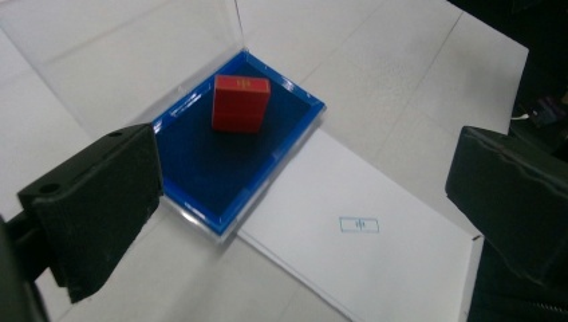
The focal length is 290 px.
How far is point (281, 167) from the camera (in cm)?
21.1
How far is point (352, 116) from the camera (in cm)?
26.0
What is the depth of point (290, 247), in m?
0.185
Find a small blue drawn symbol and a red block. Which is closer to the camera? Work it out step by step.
Small blue drawn symbol: at (359, 224), depth ≈ 20.6 cm
Red block: at (240, 102), depth ≈ 17.5 cm
Depths: 17.5 < 20.6
Closer: red block
